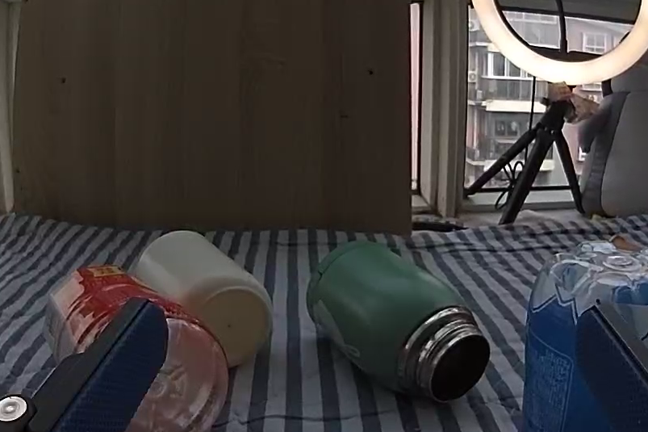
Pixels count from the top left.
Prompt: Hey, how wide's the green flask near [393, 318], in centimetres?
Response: 7 centimetres or so.

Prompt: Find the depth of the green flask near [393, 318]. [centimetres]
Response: 27 centimetres.

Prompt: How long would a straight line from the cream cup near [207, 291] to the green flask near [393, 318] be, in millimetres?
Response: approx 112 millimetres

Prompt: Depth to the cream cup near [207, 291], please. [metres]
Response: The cream cup near [207, 291] sits about 0.28 metres away.

